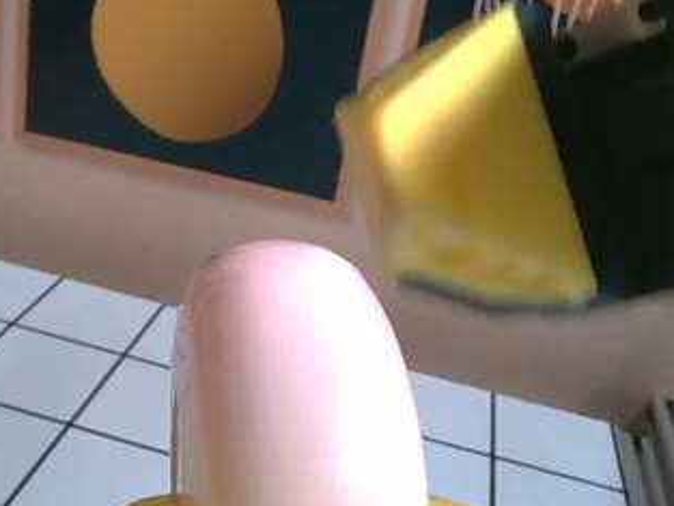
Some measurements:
**Say which is more distant from the camera: the pink charging case near [300, 494] or point [472, 91]. Reply in plain English.**
Point [472, 91], I'd say.

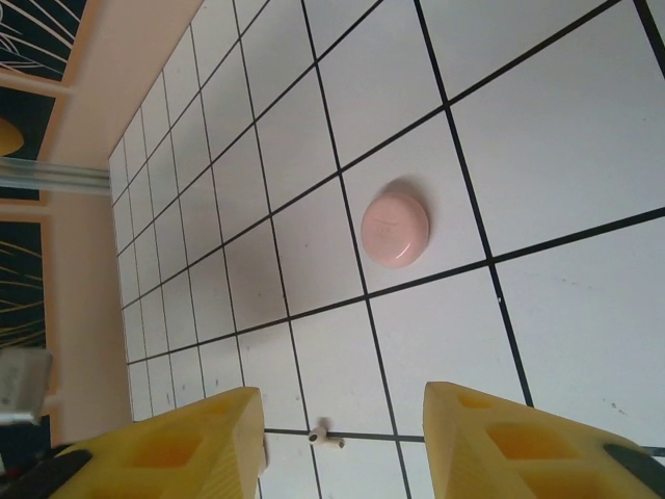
**Say which is more distant from the camera: the disc near [394, 230] or the earbud near [324, 440]. Reply in plain English.**
The earbud, I'd say.

